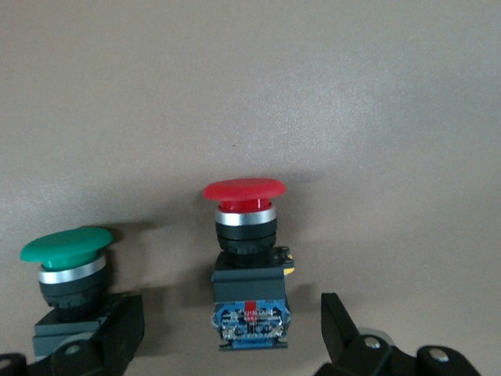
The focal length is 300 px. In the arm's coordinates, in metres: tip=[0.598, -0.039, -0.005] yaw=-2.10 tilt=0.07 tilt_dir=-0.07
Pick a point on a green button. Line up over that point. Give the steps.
Green button: at (70, 270)
Going straight down, the gripper lands at: (232, 299)
Offset right in the picture ≈ -0.074 m
Offset up in the picture ≈ 0.023 m
Picture right, in the arm's axes = (cos(yaw), sin(yaw)) = (cos(-2.10), sin(-2.10)) = (-0.505, -0.863)
Picture up, in the arm's axes = (-sin(yaw), cos(yaw)) = (0.863, -0.505)
Move = offset right * picture right + offset up * picture up = -0.074 * (-0.505, -0.863) + 0.023 * (0.863, -0.505) = (0.057, 0.052) m
Goal = tip + move = (0.598, -0.039) + (0.057, 0.052) = (0.655, 0.013) m
Distance to move = sqrt(0.057^2 + 0.052^2) = 0.077 m
Lined up to begin with (within 0.02 m)? 0.077 >= 0.02, so no
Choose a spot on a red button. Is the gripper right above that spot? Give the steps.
Red button: at (246, 258)
Going straight down, the gripper lands at: (232, 299)
Offset right in the picture ≈ 0.009 m
Offset up in the picture ≈ 0.027 m
Picture right, in the arm's axes = (cos(yaw), sin(yaw)) = (cos(-2.10), sin(-2.10)) = (-0.505, -0.863)
Picture up, in the arm's axes = (-sin(yaw), cos(yaw)) = (0.863, -0.505)
Move = offset right * picture right + offset up * picture up = 0.009 * (-0.505, -0.863) + 0.027 * (0.863, -0.505) = (0.019, -0.021) m
Goal = tip + move = (0.598, -0.039) + (0.019, -0.021) = (0.617, -0.060) m
Distance to move = sqrt(0.019^2 + (-0.021)^2) = 0.028 m
Lined up (within 0.02 m)? 0.028 >= 0.02, so no
